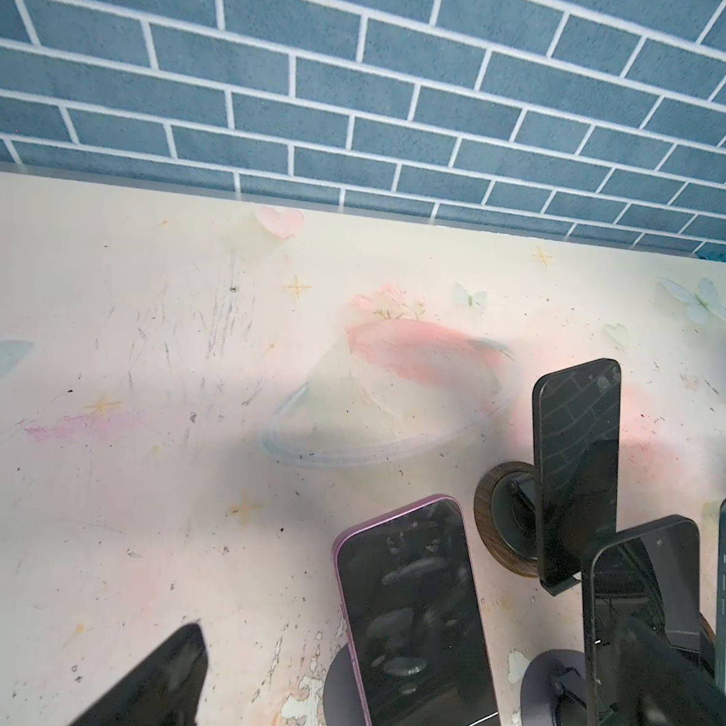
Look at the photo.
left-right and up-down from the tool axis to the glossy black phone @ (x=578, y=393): right by 11.6 cm / down by 3.0 cm
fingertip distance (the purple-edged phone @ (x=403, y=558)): 11.0 cm
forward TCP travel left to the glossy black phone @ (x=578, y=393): 18.2 cm
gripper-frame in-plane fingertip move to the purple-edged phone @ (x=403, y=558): right by 0.1 cm / down by 6.8 cm
